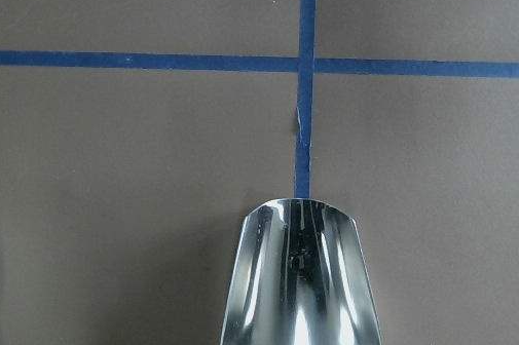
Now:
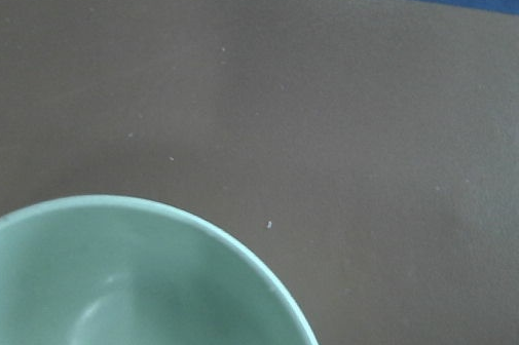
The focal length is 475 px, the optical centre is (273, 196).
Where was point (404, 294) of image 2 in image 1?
[46, 239]
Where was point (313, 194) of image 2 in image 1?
out of view
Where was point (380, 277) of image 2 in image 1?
[31, 232]
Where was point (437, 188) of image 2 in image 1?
[56, 176]
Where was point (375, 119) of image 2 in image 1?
[15, 141]
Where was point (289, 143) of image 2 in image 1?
out of view
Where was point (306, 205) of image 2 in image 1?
out of view
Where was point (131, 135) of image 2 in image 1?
out of view
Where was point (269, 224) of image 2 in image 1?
out of view
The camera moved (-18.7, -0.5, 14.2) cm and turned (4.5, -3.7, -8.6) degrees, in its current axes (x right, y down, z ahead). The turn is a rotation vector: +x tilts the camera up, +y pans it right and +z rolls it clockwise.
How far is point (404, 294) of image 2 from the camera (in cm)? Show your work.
Match in image 1: (46, 239)
Lens distortion: small
With the camera's turn undone = (46, 239) rotated by (-4.5, 3.7, 8.6) degrees = (75, 243)
Disparity in x = 75 − 404 = -329 px
Pixels from centre = 75 − 273 = -198 px
Depth = (focal length × move right − pixels from centre × move ahead) ÷ disparity = (475 × (-18.7) − (-198) × 14.2) ÷ (-329) = (-8882.5 − (-2811.6)) ÷ (-329) = -6070.9 ÷ (-329) = 18.5 cm
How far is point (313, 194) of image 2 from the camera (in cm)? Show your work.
Match in image 1: out of view, so can't triangulate
Estimated depth ≈ 18.8 cm
